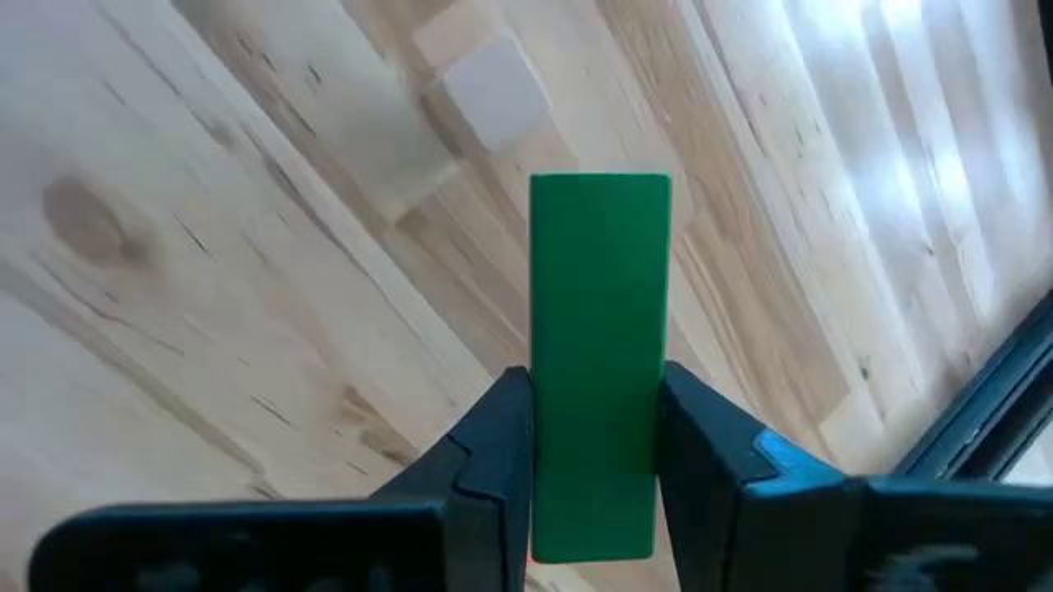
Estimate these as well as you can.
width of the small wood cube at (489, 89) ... 1.4 in
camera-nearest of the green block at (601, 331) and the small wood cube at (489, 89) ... the green block
